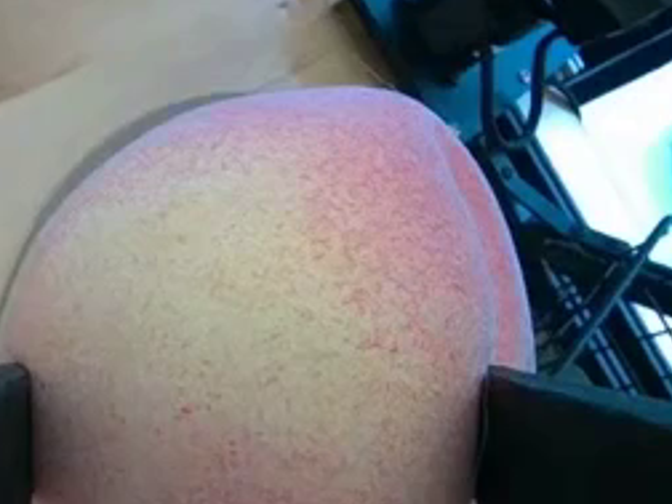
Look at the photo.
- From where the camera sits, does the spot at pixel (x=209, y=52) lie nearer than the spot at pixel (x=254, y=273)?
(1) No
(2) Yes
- 1
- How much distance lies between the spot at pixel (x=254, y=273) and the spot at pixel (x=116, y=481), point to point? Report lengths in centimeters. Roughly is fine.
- 3cm
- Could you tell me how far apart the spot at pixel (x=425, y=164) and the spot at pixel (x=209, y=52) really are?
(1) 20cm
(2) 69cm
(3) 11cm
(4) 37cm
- 4
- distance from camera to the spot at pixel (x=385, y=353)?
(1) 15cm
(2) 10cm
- 2
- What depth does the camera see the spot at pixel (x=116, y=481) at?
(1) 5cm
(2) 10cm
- 2
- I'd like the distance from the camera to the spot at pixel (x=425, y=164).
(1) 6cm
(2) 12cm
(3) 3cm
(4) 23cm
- 2
